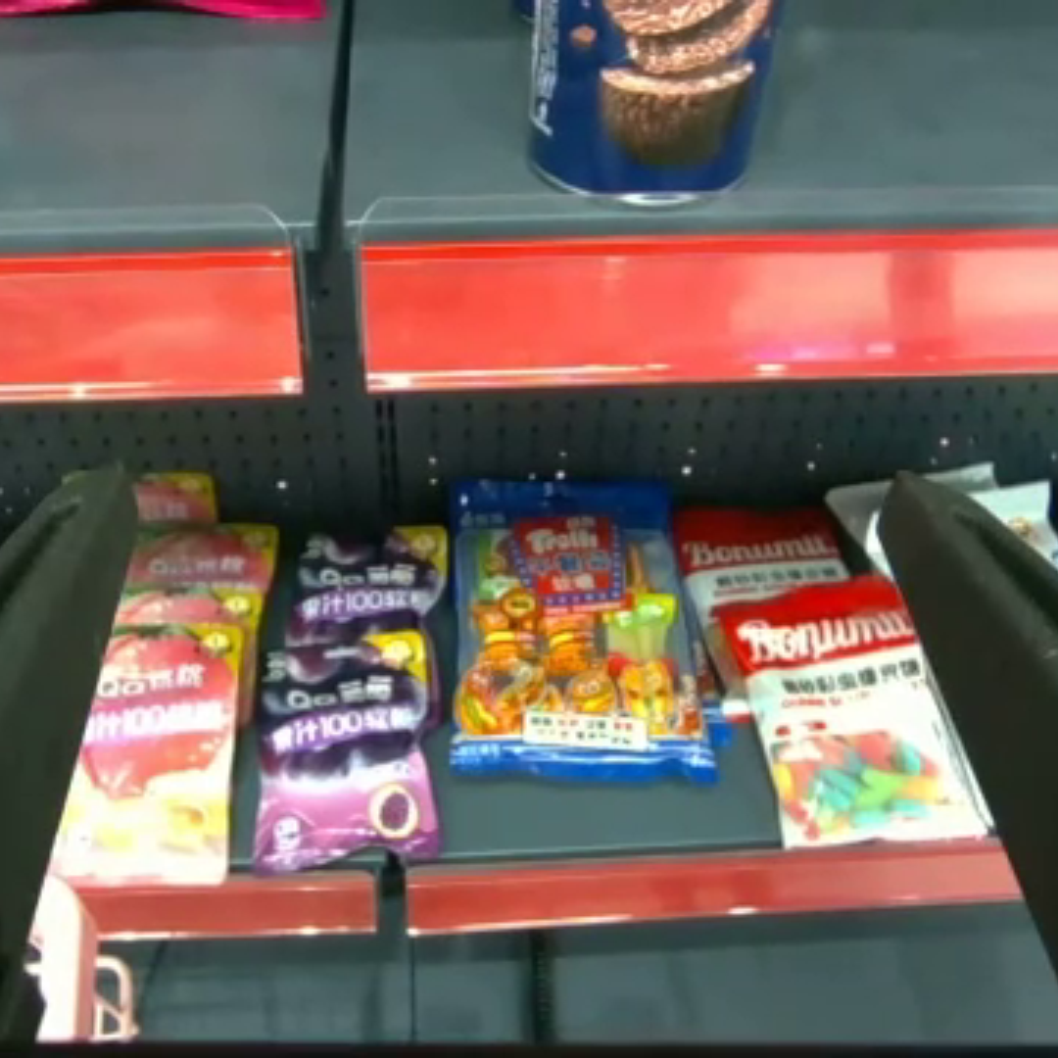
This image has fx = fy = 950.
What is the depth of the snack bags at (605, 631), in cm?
63.9
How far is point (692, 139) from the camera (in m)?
0.246
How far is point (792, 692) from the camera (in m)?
0.603
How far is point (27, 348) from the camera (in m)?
0.258
